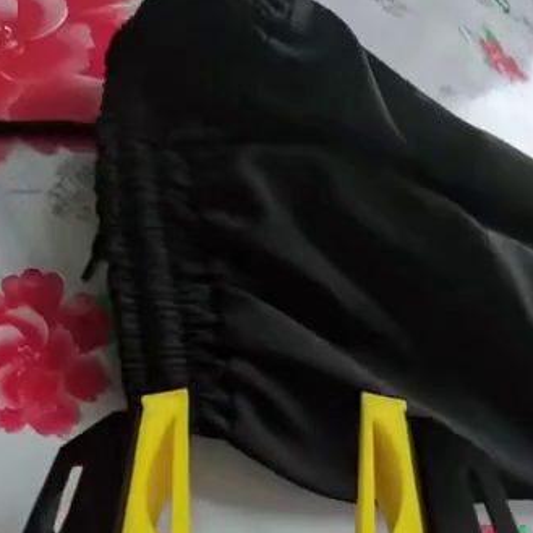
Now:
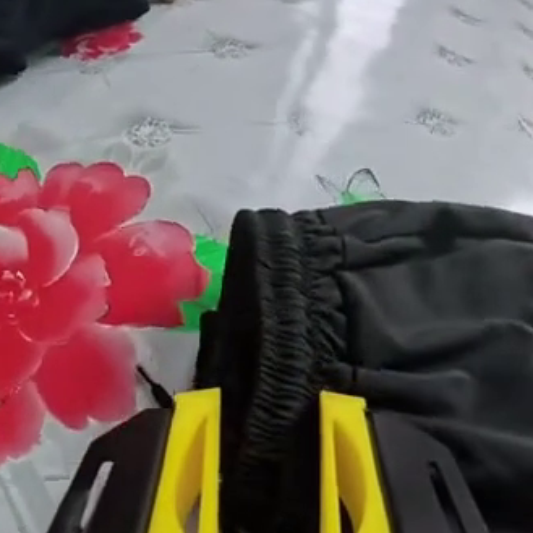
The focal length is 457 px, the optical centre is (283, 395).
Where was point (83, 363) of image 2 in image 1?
[60, 103]
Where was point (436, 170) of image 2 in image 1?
[381, 38]
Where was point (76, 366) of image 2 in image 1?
[53, 105]
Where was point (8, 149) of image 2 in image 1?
out of view
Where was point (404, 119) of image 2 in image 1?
out of view
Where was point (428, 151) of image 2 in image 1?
[377, 22]
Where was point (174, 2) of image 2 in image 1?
out of view
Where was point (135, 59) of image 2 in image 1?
out of view
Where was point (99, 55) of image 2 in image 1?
out of view
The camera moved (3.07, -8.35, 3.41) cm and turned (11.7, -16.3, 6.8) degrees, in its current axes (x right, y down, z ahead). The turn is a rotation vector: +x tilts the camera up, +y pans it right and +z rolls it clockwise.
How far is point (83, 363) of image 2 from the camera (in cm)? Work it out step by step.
In image 1: (60, 103)
Lens distortion: too large to triangulate
Depth by eye ≈ 22.0 cm
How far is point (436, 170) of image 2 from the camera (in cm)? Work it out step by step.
In image 1: (381, 38)
Lens distortion: too large to triangulate
Depth by eye ≈ 30.2 cm
